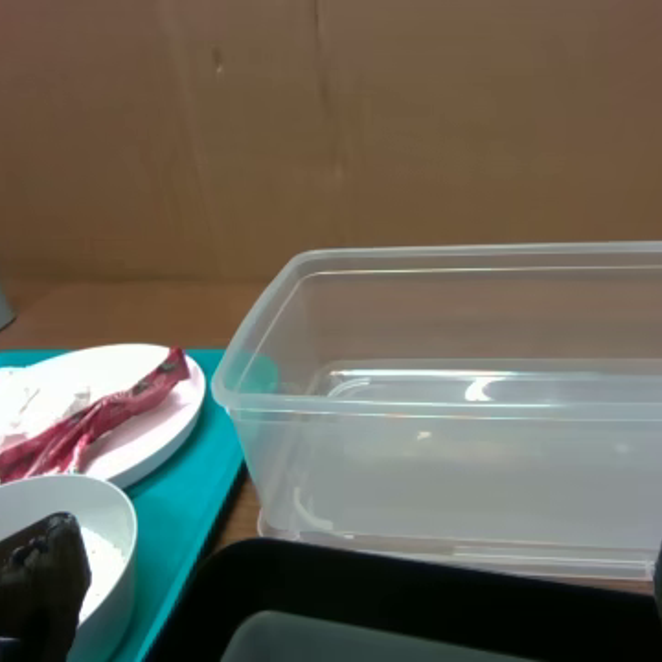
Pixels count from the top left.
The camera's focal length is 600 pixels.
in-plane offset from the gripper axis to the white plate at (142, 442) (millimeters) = 156 to the left / 169 down
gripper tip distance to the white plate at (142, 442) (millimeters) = 351
